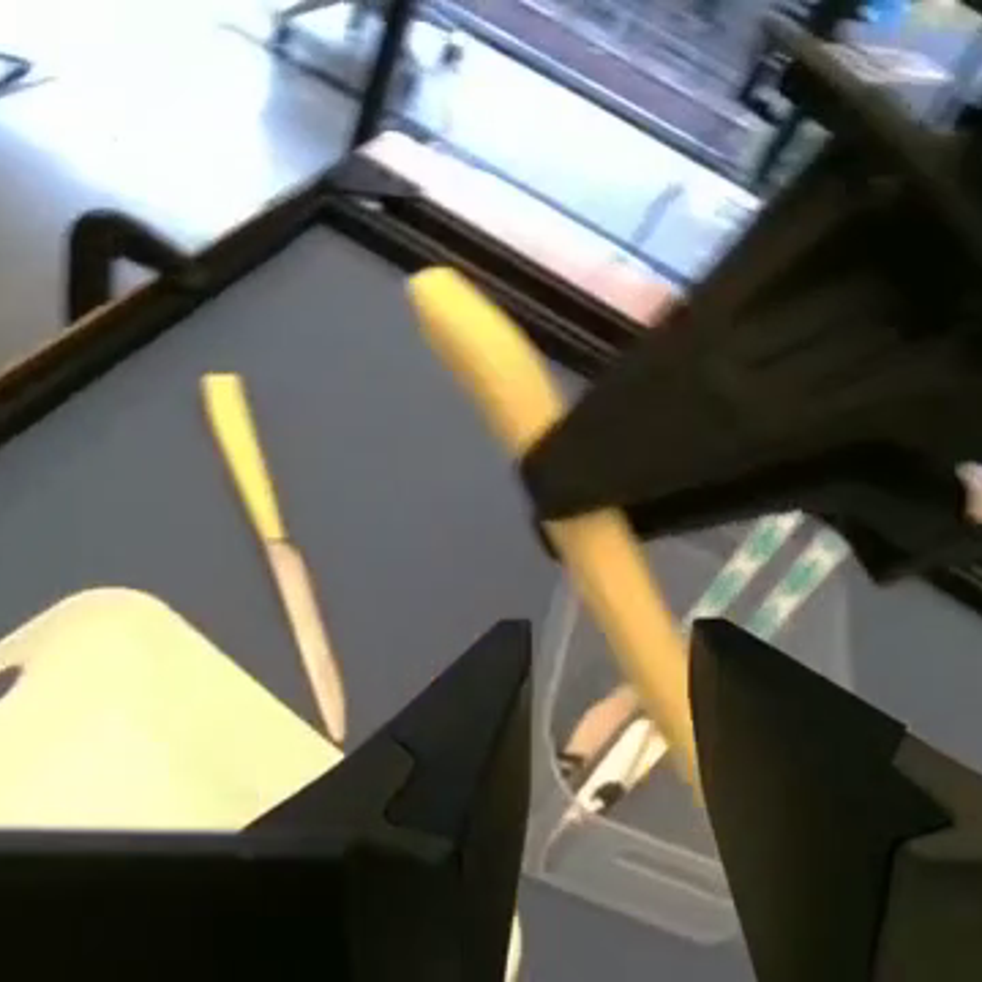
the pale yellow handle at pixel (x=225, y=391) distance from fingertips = 418 mm
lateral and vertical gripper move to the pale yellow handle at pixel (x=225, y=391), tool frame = left: 176 mm, down: 53 mm
